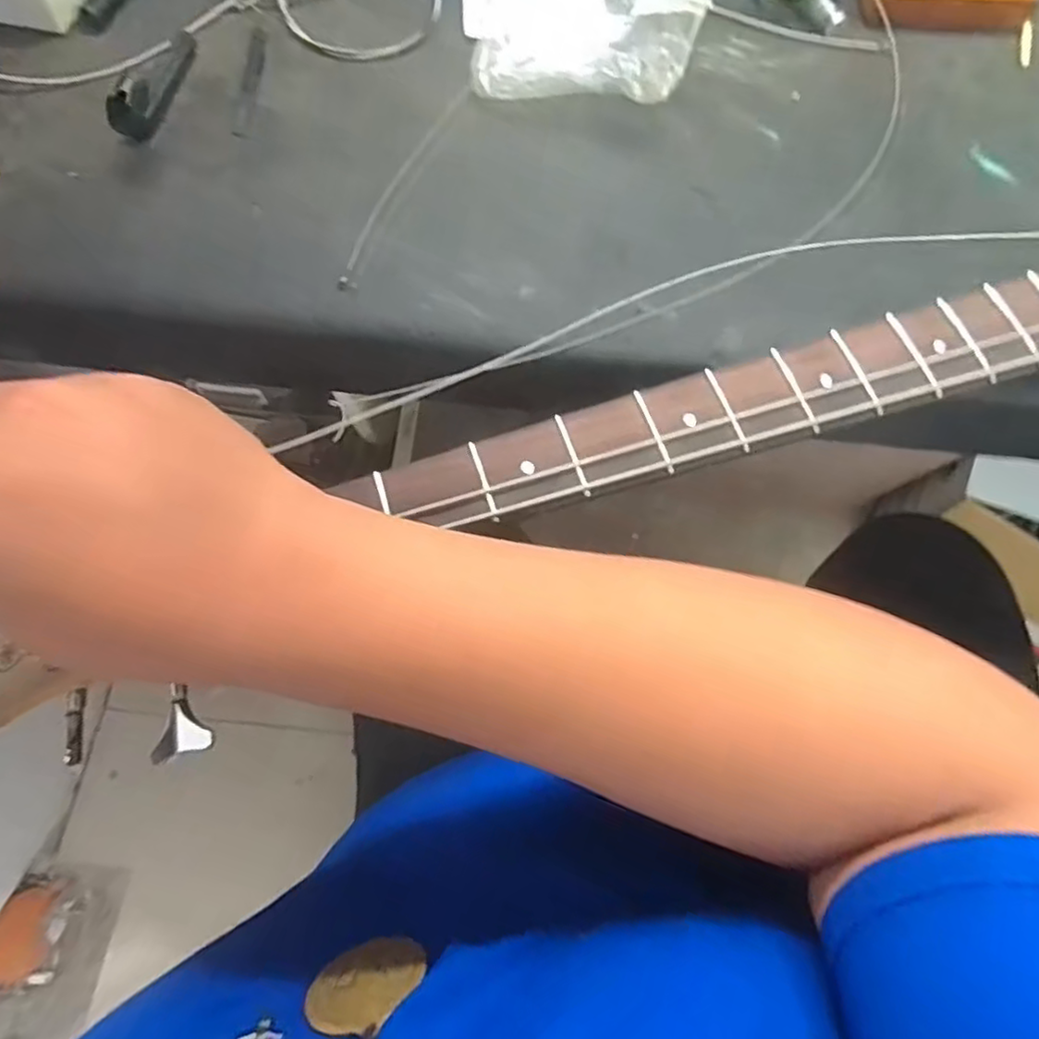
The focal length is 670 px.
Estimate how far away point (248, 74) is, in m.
0.445
